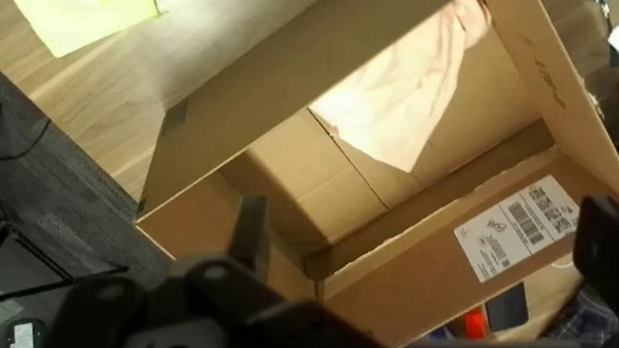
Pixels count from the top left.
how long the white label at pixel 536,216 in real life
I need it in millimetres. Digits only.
154
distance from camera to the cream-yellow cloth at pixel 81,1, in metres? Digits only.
0.720
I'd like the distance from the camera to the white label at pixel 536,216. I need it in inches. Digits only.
30.0
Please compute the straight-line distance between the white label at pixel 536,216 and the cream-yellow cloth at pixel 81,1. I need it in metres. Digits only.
0.646
